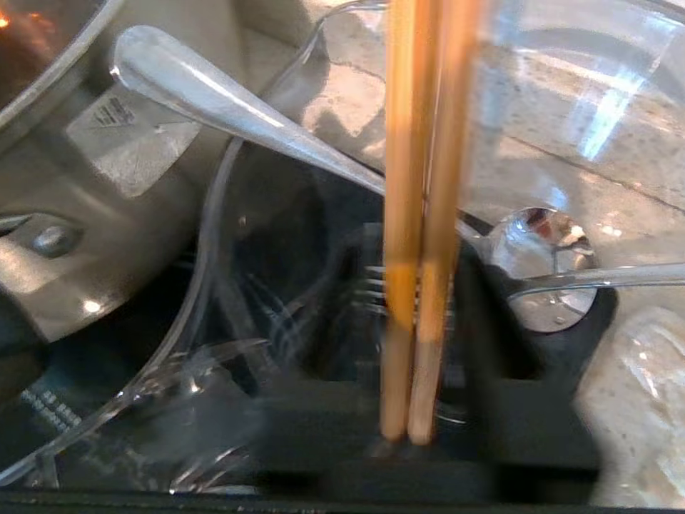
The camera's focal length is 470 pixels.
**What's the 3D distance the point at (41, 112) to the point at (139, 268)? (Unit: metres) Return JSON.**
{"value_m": 0.082}

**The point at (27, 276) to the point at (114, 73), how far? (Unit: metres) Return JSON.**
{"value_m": 0.076}

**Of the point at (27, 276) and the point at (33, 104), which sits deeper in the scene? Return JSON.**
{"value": "point at (27, 276)"}

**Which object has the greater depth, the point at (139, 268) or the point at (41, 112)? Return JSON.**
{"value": "point at (139, 268)"}

